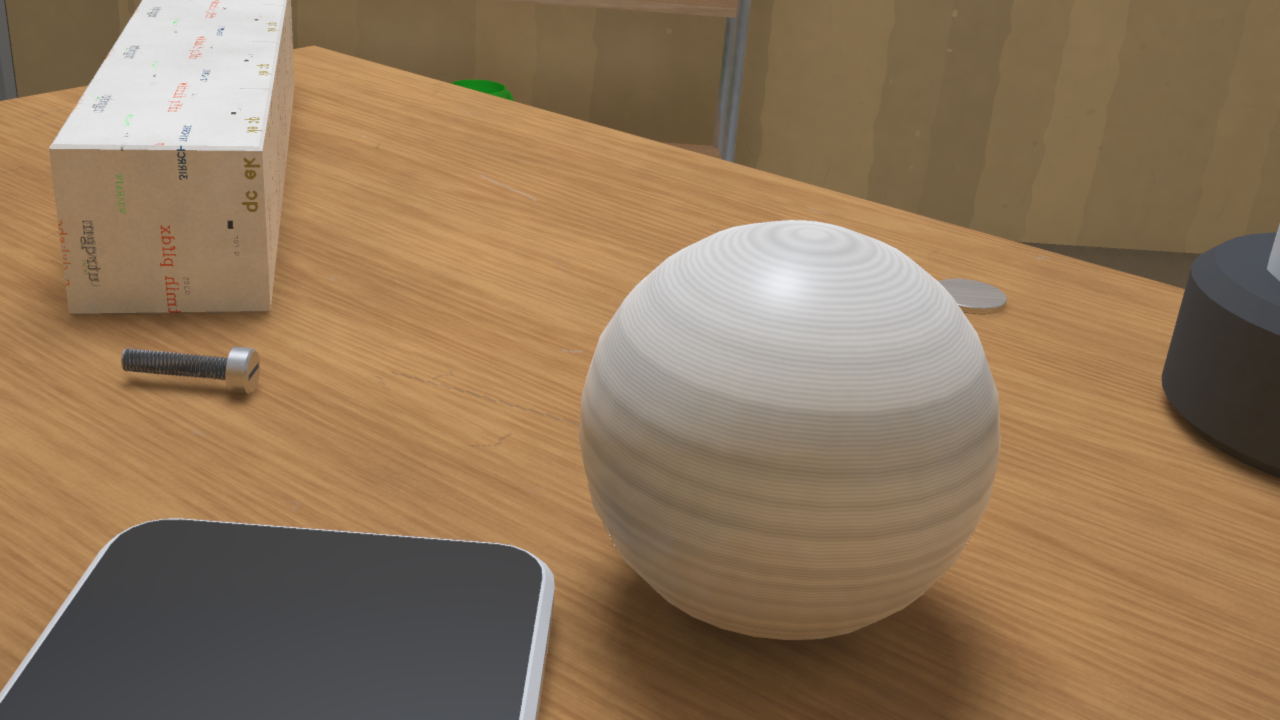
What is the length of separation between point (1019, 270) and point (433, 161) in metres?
0.183

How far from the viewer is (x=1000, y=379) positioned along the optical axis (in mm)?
309

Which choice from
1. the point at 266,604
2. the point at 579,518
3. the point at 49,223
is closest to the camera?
the point at 266,604

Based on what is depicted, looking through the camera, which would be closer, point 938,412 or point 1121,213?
point 938,412

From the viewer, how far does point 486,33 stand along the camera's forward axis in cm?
243.3

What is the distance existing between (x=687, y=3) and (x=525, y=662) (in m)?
1.774

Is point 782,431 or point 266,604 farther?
point 266,604

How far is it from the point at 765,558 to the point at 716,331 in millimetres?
32

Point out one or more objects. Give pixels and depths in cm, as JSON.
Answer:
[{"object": "ball", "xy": [790, 430], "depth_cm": 17.8}, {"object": "bolt", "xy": [228, 369], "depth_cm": 27.0}]

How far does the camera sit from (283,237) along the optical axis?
355 millimetres

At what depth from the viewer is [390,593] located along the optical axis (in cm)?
20.4

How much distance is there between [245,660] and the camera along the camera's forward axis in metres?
0.188

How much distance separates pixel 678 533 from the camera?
186 millimetres

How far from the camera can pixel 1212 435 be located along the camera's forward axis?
0.923ft

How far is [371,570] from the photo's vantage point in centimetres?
20.9

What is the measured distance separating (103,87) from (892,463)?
0.237 m

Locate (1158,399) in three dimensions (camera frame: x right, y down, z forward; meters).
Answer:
(0.119, 0.009, 0.305)

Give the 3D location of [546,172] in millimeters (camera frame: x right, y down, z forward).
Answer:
(-30, -59, 422)
